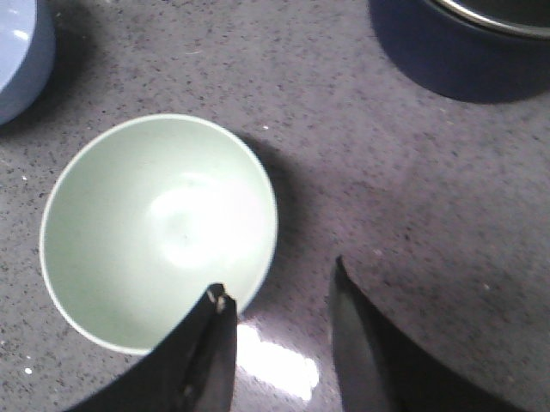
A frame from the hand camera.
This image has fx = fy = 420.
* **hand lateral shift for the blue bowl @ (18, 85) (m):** left: 0.164
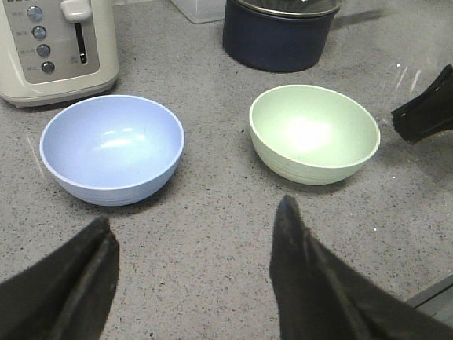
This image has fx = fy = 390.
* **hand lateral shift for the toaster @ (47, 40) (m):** left: 0.158
